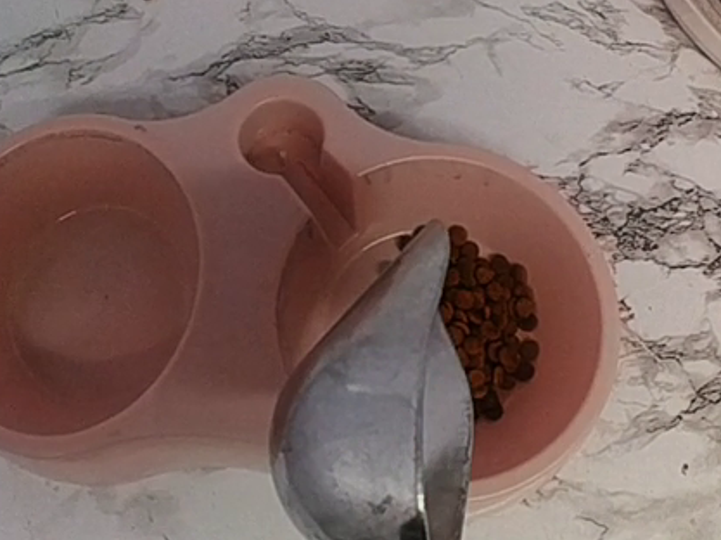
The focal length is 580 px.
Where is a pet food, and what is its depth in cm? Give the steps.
Location: (490, 317)
Edge pixels: (490, 253), (490, 421)
Span in the image = 421 - 253 = 168 px
Real span ≈ 7.4 cm
Distance from the camera = focal length * real span / span in the image = 580 * 7.4 / 168 = 25.5 cm
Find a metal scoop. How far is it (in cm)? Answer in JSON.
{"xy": [374, 430], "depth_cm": 9.8}
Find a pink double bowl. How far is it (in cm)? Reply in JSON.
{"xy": [71, 430], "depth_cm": 18.0}
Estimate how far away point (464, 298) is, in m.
0.242
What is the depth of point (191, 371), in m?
0.188
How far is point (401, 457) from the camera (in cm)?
9.5
